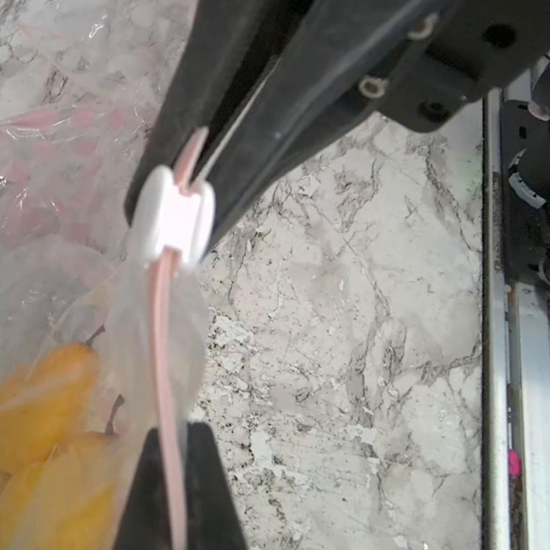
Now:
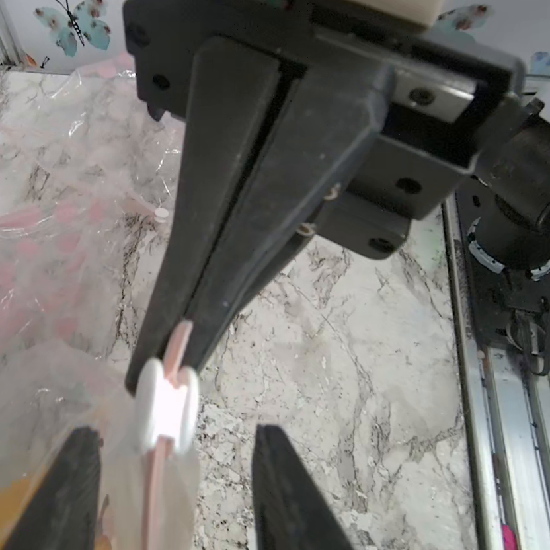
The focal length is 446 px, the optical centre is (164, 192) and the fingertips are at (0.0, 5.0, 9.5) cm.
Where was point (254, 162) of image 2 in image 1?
out of view
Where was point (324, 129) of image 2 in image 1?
out of view
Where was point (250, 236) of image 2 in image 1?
[321, 55]
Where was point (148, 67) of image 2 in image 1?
out of view
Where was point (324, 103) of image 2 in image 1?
out of view
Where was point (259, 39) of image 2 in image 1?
out of view
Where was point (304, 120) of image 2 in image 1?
out of view
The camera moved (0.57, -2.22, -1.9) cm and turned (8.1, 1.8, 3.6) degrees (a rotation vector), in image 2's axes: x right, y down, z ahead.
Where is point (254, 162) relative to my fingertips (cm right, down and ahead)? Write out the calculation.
In image 1: out of view, so can't triangulate
Depth ≈ 9.9 cm
Right of the camera = (x − centre x) × depth ÷ focal length = (254 − 164) × 9.9 ÷ 446 = 2.0 cm
Down from the camera = (y − centre y) × depth ÷ focal length = (162 − 192) × 9.9 ÷ 446 = -0.7 cm
Offset = (right, down, depth) − fingertips = (2.0, -0.7, 9.9) − (0.0, 5.0, 9.5) = (2.0, -5.7, 0.4) cm
If I closed now, would that point be between the fingertips? no
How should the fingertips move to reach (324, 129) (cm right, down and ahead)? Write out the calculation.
In image 1: out of view, so can't triangulate
Depth ≈ 9.6 cm
Right of the camera = (x − centre x) × depth ÷ focal length = (324 − 164) × 9.6 ÷ 446 = 3.4 cm
Down from the camera = (y − centre y) × depth ÷ focal length = (129 − 192) × 9.6 ÷ 446 = -1.4 cm
Offset = (right, down, depth) − fingertips = (3.4, -1.4, 9.6) − (0.0, 5.0, 9.5) = (3.4, -6.4, 0.1) cm
If I closed now, would that point be between the fingertips? no
